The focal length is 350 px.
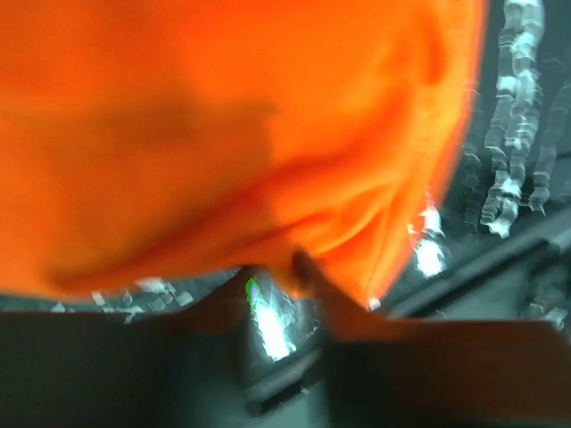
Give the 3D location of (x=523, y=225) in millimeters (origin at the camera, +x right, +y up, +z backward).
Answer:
(166, -5, -241)

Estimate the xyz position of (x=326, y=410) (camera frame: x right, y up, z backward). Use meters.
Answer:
(0.008, -0.040, -0.071)

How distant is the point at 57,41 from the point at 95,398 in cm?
11.8

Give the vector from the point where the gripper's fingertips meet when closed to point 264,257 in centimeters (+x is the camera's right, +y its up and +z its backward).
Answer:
(-0.8, 0.2, -0.3)

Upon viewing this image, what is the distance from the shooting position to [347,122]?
154 millimetres

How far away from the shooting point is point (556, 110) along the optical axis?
0.208 metres

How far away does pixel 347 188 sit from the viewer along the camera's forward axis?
0.158 m

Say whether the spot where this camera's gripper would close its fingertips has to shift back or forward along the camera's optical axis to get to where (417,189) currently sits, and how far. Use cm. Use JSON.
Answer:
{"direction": "forward", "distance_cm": 3.3}

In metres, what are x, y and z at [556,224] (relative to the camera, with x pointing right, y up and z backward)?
(0.203, -0.005, -0.259)

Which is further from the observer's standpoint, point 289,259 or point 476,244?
point 476,244

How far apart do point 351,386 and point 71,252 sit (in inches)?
4.55

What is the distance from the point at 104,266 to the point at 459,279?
216mm

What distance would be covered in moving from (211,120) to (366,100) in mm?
69

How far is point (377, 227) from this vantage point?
0.576ft

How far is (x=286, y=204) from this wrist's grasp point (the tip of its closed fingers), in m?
0.025

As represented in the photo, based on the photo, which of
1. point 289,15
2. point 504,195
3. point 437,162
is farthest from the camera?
point 504,195

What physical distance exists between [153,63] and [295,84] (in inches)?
2.13

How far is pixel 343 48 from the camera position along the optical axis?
0.141 m

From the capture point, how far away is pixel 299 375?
212 mm

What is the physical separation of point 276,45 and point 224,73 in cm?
2.2

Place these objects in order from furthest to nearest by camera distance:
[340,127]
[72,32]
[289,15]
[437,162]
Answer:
[437,162] → [340,127] → [289,15] → [72,32]

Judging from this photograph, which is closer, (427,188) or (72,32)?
(72,32)

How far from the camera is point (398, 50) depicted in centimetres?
15.1

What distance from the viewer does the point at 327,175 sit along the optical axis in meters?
0.154

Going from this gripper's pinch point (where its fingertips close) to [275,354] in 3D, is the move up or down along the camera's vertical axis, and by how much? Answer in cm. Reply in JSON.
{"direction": "down", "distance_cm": 5.6}

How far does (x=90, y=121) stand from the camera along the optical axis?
0.118 m
